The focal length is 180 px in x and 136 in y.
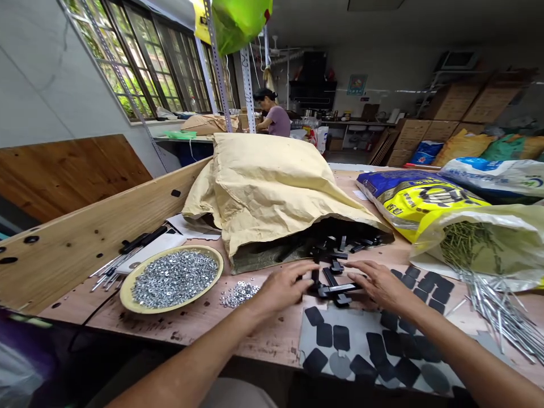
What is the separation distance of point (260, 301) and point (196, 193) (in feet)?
1.500

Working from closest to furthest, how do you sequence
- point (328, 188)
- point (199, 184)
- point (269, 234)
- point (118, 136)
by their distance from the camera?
1. point (269, 234)
2. point (328, 188)
3. point (199, 184)
4. point (118, 136)

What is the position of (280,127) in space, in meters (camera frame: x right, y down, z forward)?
(0.093, -1.004, 1.739)

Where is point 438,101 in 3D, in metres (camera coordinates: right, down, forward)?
(1.912, -1.557, 1.815)

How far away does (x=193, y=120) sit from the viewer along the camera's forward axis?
1.837 meters

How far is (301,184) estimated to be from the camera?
0.549m

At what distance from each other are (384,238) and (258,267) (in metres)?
0.362

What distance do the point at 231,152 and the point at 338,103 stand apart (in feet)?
11.961

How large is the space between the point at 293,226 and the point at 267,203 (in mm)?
116

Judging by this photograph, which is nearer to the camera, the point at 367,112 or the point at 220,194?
the point at 220,194

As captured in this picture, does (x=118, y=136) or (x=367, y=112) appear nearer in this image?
(x=118, y=136)

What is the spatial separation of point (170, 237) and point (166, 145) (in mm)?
1830

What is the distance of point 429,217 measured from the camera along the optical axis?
381 mm

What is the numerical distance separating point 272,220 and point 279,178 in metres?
0.191

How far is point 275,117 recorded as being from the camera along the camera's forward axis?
5.487ft

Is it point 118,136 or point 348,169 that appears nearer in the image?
point 348,169

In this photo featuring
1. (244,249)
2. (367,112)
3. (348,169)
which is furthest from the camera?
(367,112)

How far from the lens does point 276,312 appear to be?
0.904 feet

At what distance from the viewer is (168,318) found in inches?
13.74

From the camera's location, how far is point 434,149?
6.089 ft

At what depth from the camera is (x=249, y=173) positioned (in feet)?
1.890

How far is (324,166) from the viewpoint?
616mm

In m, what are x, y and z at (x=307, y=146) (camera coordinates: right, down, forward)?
(0.142, -0.306, 0.699)
